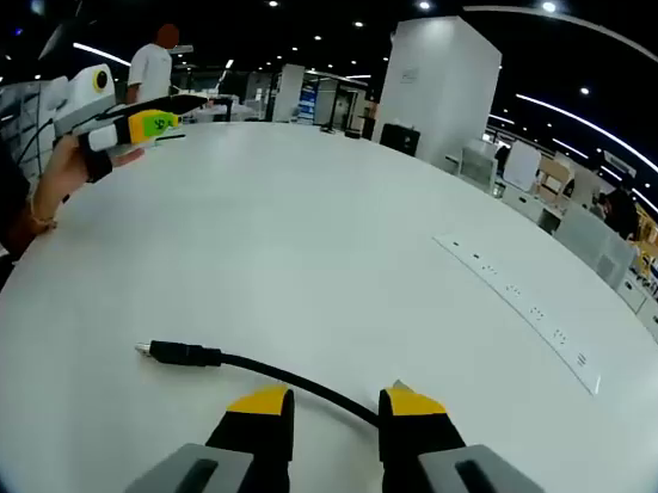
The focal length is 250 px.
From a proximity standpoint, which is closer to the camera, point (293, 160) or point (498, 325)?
point (498, 325)

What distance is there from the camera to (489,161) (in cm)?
186.9

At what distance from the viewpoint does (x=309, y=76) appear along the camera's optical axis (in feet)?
18.20

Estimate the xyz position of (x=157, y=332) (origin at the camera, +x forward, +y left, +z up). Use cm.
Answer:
(12.9, 11.2, -5.3)

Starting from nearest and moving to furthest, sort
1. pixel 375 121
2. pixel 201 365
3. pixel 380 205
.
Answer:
pixel 201 365 < pixel 380 205 < pixel 375 121

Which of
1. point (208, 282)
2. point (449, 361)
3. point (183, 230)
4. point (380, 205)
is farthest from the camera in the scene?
point (380, 205)

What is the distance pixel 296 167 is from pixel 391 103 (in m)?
2.89

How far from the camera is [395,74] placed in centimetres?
256.3

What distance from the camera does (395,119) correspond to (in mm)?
2738

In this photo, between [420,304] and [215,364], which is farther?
[420,304]

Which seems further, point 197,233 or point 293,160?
point 293,160

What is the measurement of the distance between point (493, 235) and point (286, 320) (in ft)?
1.35

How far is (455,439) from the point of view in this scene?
0.196 feet

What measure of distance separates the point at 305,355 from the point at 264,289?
0.07 m

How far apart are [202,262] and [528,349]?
1.000ft

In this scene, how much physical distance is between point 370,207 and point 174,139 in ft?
2.76

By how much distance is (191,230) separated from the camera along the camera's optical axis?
0.24m

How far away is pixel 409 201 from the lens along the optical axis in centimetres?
44.5

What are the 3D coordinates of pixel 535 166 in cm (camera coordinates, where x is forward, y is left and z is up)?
(150.9, -170.7, 72.0)

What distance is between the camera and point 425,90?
2.29m

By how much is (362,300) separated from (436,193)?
0.46 metres

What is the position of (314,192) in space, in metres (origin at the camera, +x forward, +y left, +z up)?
(0.389, 0.022, 0.084)

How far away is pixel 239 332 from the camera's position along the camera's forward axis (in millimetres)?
146
